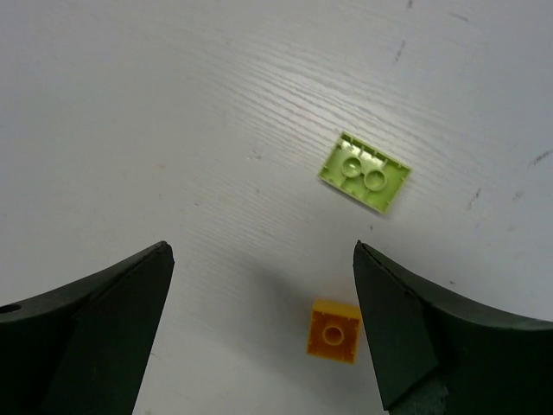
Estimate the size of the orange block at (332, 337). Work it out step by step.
Actual size ~ 3.6 cm
Endpoints: (329, 358), (339, 302)
Size in pixels = sqrt((339 - 329)**2 + (358 - 302)**2) = 57 px
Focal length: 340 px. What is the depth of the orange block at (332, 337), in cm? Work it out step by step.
Distance = focal length * actual size / size in pixels = 340 * 3.6 / 57 = 21.5 cm
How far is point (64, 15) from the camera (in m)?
0.26
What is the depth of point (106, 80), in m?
0.26
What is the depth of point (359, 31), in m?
0.22
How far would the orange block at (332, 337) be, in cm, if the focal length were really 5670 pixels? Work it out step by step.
Distance = focal length * actual size / size in pixels = 5670 * 3.6 / 57 = 358.1 cm
